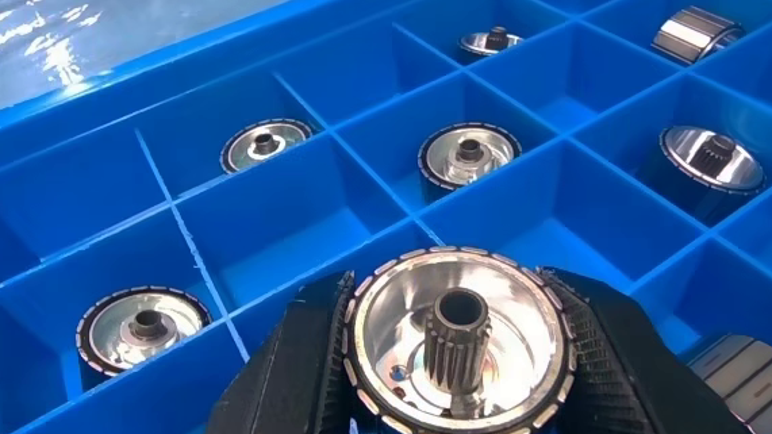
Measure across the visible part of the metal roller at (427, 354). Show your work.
Actual size ≈ 3.3 cm
Opposite edges: (347, 315), (554, 418)
Size in pixels = √((554 − 347)² + (418 − 315)²) = 231 px
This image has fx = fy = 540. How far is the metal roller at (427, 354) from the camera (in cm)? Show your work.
Depth = focal length × actual size / size in pixels = 540 × 3.3 / 231 = 7.7 cm
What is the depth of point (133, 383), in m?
0.13
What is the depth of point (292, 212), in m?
0.18
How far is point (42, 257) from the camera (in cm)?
18.7
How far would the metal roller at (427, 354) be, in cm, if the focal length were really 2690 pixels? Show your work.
Depth = focal length × actual size / size in pixels = 2690 × 3.3 / 231 = 38.4 cm
